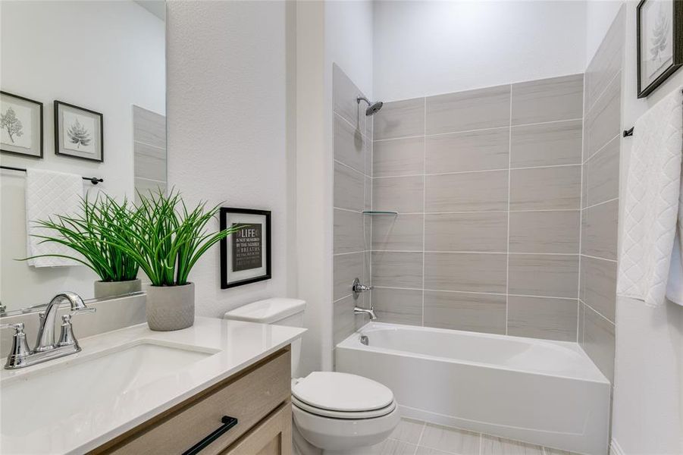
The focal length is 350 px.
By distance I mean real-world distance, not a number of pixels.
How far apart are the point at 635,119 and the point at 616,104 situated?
0.28 metres

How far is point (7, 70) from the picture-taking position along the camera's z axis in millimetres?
852

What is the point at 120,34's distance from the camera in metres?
1.14

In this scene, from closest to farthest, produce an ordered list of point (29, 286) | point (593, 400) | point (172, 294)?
point (29, 286), point (172, 294), point (593, 400)

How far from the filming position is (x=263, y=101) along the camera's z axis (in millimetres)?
1812

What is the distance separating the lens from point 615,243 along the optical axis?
168 centimetres

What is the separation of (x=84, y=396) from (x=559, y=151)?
2784mm

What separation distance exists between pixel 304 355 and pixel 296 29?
1.95 meters

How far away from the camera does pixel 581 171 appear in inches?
92.4

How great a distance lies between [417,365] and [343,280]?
69 cm

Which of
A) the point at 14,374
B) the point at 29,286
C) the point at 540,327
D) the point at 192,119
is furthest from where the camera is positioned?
the point at 540,327

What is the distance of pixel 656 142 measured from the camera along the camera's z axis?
3.70 ft

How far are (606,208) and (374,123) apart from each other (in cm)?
173

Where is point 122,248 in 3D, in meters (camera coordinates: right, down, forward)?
(-0.64, 0.06, 1.03)

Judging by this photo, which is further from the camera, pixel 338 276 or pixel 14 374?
pixel 338 276

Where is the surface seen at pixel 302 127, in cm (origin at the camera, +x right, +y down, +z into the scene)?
(-23, -59, 207)

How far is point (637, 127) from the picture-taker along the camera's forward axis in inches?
49.9

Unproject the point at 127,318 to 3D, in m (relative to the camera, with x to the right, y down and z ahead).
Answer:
(-0.70, 0.29, 1.14)

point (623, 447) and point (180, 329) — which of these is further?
point (623, 447)

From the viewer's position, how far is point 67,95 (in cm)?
100

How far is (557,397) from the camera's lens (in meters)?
1.85

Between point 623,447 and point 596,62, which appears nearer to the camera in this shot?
point 623,447

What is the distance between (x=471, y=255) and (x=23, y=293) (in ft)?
8.17
